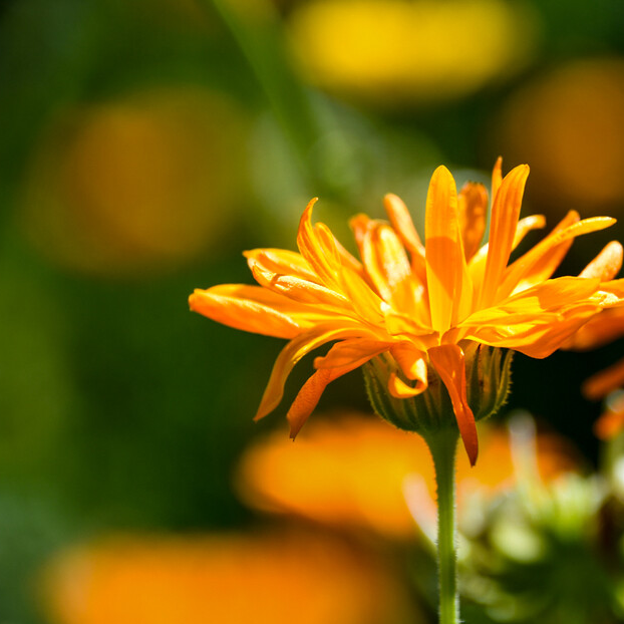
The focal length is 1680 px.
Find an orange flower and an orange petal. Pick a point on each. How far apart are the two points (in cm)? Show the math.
Orange flower: at (421, 293), depth ≈ 20.3 cm
Orange petal: at (442, 251), depth ≈ 19.2 cm
Gap across the image ≈ 0.5 cm
Depth gap = 20.3 - 19.2 = 1.1 cm
Distance = sqrt(gap across the image^2 + depth gap^2) = sqrt(0.5^2 + 1.1^2) = 1.2 cm
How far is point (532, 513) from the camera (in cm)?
24.8
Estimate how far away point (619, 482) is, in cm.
24.7
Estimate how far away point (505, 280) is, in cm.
19.6
